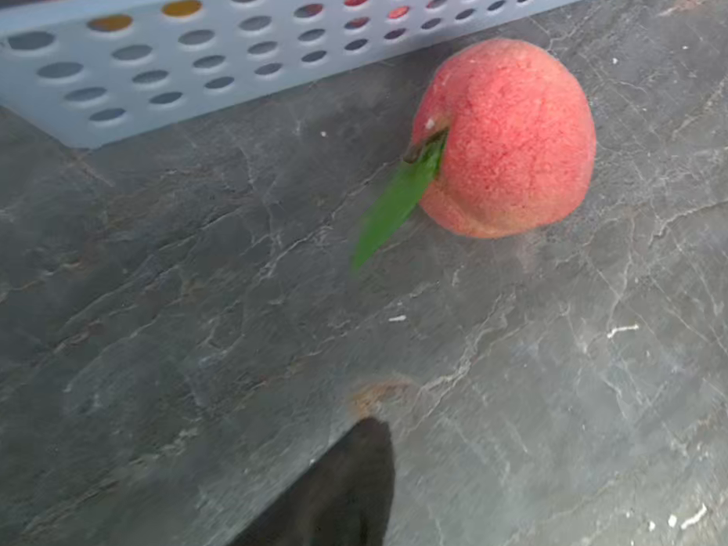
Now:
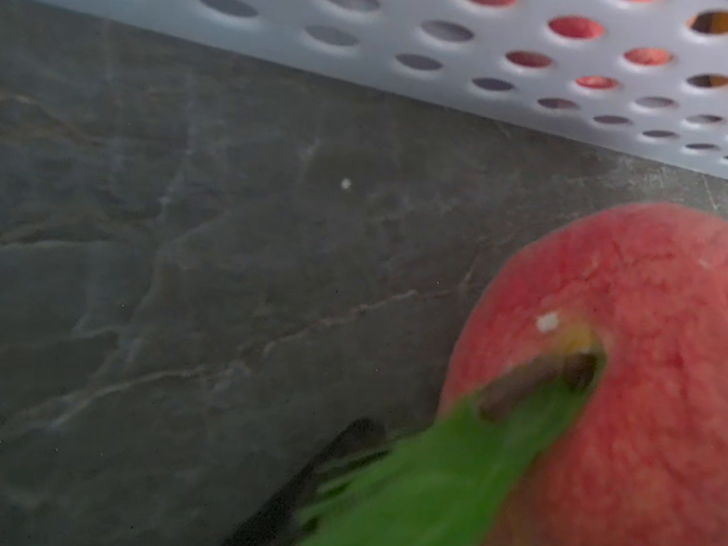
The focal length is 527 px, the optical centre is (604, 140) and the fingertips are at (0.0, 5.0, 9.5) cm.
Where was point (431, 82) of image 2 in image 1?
[328, 62]
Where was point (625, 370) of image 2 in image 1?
[455, 117]
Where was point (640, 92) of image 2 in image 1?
[422, 3]
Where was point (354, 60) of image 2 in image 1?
[286, 74]
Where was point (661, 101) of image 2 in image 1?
[438, 0]
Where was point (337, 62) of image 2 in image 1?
[280, 80]
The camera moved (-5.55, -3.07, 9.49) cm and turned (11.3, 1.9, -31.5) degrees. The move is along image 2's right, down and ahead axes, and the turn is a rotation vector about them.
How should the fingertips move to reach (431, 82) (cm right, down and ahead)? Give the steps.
Same point in image 1: (328, 62)
Lens distortion: small, but non-square pixels can throw off triangulation
Depth by eye ≈ 10.3 cm
Right of the camera = (x - centre x) × depth / focal length = (431 - 604) × 10.3 / 527 = -3.4 cm
Down from the camera = (y - centre y) × depth / focal length = (82 - 140) × 10.3 / 527 = -1.1 cm
From the fingertips = (right, down, depth) - fingertips = (-3.4, -1.1, 10.3) - (0.0, 5.0, 9.5) = (-3.4, -6.1, 0.8) cm
Would the fingertips close on that exact spot? no
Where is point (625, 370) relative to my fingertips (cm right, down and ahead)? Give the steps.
Same point in image 1: (455, 117)
Lens distortion: small
With the camera's turn undone = (455, 117) rotated by (-11.3, -1.9, 31.5) degrees = (444, 136)
Parallax in y = 136 - 370 = -234 px
Pixels from centre = 136 - 140 = -4 px
Depth = (focal length × move down - pixels from centre × move ahead) / parallax = (527 × (-3.07) - (-4) × 9.49) / (-234) = (-1617.89 - (-37.96)) / (-234) = -1579.93 / (-234) = 6.8 cm
Right of the camera ≈ 0.3 cm
Down from the camera ≈ 2.8 cm
From the fingertips = (right, down, depth) - fingertips = (0.3, 2.8, 6.8) - (0.0, 5.0, 9.5) = (0.3, -2.2, -2.7) cm
Would the fingertips close on that exact spot? no
